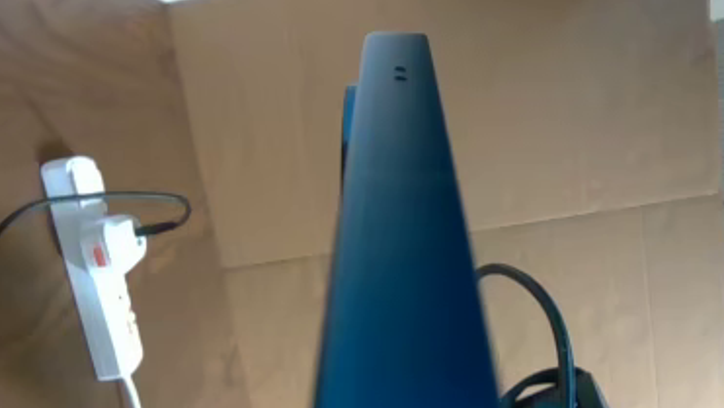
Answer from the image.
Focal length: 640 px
What's the distance from my viewpoint to the spot at pixel 289,364? It's 102cm away.
What's the distance from my viewpoint to the spot at pixel 229,217? It's 99cm away.
What's the distance from my viewpoint to the spot at pixel 67,155? It's 61cm away.
What's the distance from my viewpoint to the spot at pixel 170,285? It's 79cm away.
What's the distance from my viewpoint to the spot at pixel 309,264? It's 99cm away.
